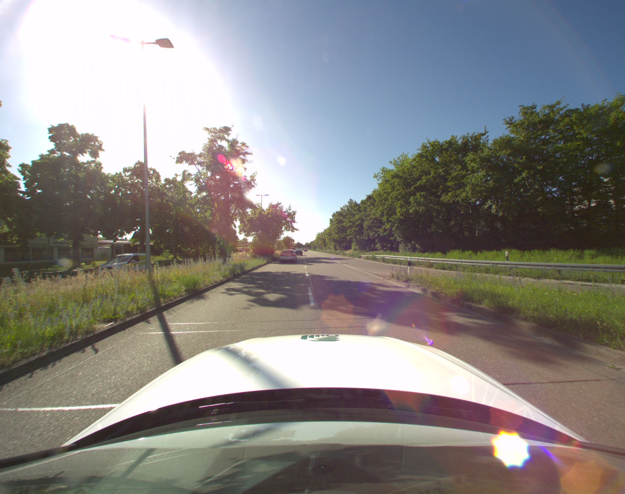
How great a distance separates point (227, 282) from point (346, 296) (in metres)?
5.92

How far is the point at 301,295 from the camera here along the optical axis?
7.47 meters

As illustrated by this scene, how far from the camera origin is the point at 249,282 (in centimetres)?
1057

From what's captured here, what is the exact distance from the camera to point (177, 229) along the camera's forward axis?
146 ft

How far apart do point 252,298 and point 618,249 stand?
2123cm

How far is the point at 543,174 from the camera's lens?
1577cm

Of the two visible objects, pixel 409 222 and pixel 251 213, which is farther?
pixel 251 213

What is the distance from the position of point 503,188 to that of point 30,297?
24296 mm

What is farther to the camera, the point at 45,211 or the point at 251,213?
the point at 251,213

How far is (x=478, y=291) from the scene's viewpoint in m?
5.74

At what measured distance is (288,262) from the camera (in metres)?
26.3

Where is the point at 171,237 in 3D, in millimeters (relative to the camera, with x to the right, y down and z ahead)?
(-27244, -1561, 43726)

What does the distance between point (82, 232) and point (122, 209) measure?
4503mm

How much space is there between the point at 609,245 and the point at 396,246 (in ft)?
64.0

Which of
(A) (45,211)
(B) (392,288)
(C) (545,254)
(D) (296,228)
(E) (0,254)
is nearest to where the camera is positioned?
(B) (392,288)

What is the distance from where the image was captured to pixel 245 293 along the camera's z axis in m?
7.95

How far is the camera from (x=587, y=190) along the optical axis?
16.9 m

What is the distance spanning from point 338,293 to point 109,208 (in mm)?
32478

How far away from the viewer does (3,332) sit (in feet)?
12.0

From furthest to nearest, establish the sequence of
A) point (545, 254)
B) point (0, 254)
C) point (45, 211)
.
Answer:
point (0, 254) → point (45, 211) → point (545, 254)

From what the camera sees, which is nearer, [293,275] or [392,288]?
[392,288]

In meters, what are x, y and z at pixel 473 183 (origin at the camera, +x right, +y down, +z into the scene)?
(12.71, -4.95, 19.00)

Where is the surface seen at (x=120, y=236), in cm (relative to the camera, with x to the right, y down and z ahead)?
(-2940, -143, 3498)
